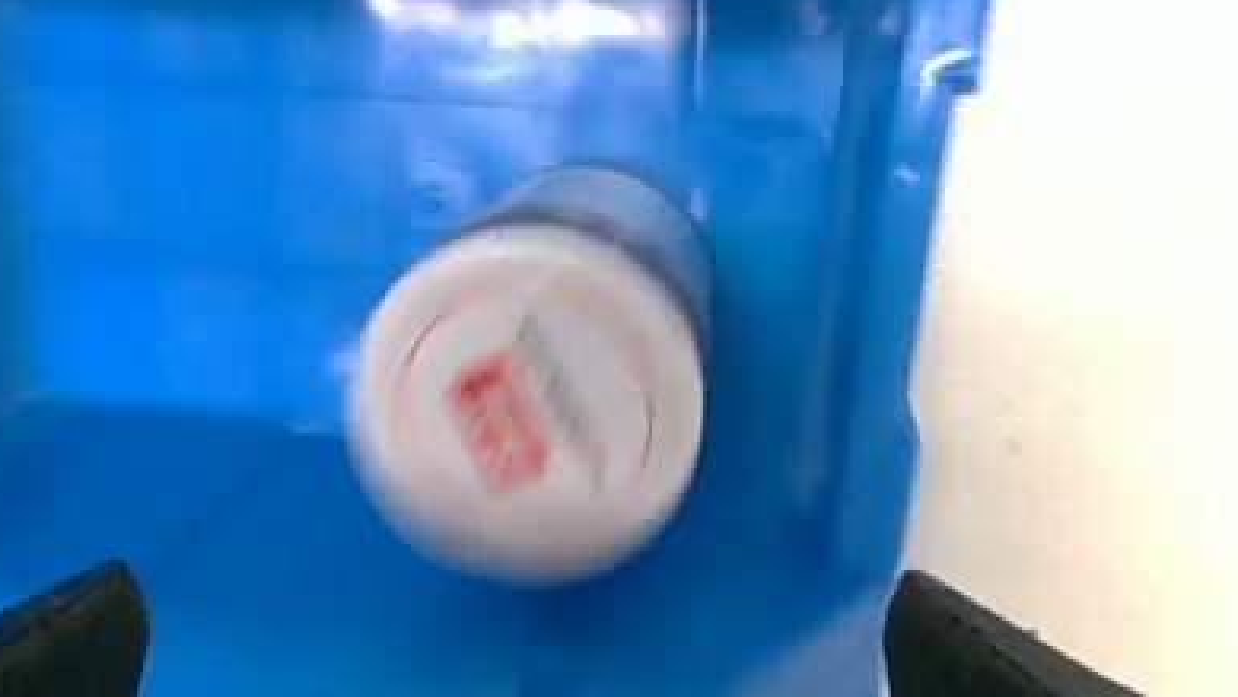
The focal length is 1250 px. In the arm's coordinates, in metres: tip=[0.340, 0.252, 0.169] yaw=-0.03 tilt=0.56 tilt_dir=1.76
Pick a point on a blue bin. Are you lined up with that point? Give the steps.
Blue bin: at (71, 30)
Spot straight below the gripper: (583, 424)
Error right in the image ≈ -0.137 m
Error up in the image ≈ 0.063 m
Image right, in the arm's axes = (cos(yaw), sin(yaw)) = (cos(-0.03), sin(-0.03)) = (1.000, -0.030)
Image up, in the arm's axes = (-sin(yaw), cos(yaw)) = (0.030, 1.000)
Move = error right * image right + error up * image up = -0.137 * (1.000, -0.030) + 0.063 * (0.030, 1.000) = (-0.135, 0.067) m
Target = tip + move = (0.340, 0.252) + (-0.135, 0.067) = (0.205, 0.319) m
Length of the move = sqrt((-0.135)^2 + 0.067^2) = 0.151 m
Lined up (within 0.02 m)? 0.151 >= 0.02, so no
